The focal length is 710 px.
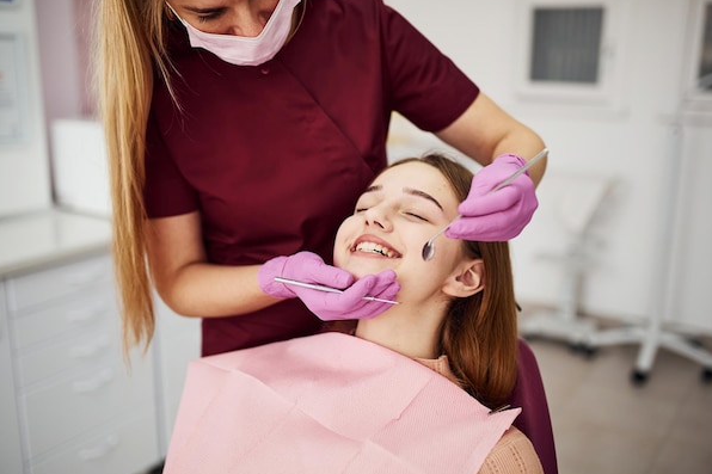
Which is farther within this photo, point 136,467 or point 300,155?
point 136,467

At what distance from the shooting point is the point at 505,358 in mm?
1239

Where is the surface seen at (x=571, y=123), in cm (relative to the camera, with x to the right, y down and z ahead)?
(107, -56, 350)

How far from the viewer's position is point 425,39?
1.27 m

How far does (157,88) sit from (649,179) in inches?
111

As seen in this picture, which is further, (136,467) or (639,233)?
(639,233)

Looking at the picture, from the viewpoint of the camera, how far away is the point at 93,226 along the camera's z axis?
89.1 inches

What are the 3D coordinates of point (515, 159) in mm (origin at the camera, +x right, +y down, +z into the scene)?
(237, -115, 1046)

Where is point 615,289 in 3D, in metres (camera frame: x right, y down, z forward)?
(1.32, 0.27, 3.57)

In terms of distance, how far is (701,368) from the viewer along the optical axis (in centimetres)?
321

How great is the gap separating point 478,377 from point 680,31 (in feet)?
8.48

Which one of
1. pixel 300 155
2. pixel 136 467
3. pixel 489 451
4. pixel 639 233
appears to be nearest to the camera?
pixel 489 451

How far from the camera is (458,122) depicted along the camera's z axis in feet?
4.16

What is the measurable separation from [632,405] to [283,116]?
7.53 ft

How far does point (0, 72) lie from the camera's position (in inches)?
90.7

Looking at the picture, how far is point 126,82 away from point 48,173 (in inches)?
64.3

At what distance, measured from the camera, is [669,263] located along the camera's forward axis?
134 inches

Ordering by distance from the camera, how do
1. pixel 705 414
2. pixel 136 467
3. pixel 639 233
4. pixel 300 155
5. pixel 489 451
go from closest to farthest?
1. pixel 489 451
2. pixel 300 155
3. pixel 136 467
4. pixel 705 414
5. pixel 639 233

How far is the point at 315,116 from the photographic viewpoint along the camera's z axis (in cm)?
122

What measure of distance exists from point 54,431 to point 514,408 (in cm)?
143

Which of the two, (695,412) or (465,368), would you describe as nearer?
(465,368)

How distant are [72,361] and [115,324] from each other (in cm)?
17

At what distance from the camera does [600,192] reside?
3240 mm
